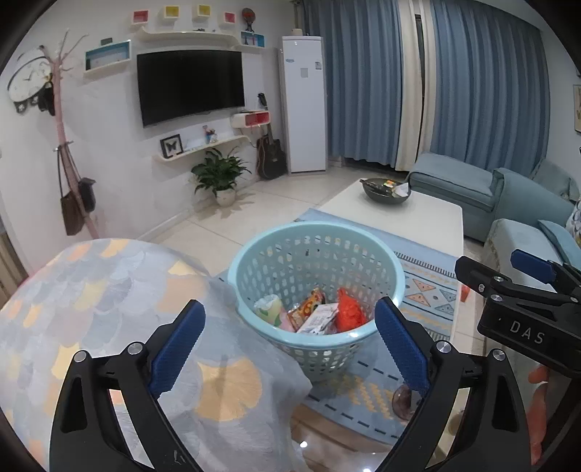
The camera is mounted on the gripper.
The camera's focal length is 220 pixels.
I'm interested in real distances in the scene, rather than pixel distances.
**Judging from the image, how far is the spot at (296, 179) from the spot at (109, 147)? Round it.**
6 ft.

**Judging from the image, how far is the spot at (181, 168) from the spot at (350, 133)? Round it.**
6 ft.

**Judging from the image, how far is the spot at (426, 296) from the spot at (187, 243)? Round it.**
5 ft.

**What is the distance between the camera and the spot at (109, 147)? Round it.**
4 ft.

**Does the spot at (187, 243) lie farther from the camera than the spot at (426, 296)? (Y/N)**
Y.

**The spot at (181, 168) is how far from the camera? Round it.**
6 ft.

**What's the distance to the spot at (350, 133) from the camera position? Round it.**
8 ft.

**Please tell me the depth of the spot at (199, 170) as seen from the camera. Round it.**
6 ft.

